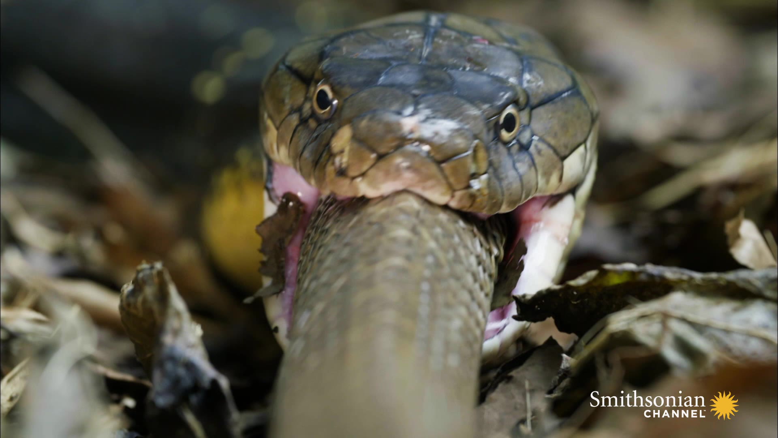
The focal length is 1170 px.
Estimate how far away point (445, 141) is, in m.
0.20
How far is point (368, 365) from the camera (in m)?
0.16
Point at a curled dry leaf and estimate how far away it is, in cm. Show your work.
Position in the image: (174, 360)
Edges: (138, 267), (207, 435)
Size in the image = sqrt((207 - 138)^2 + (435 - 267)^2) = 182 px
Real size: about 2.8 cm
Depth = focal length * real size / size in the image = 1170 * 2.8 / 182 = 18.0 cm
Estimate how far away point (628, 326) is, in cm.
18.6
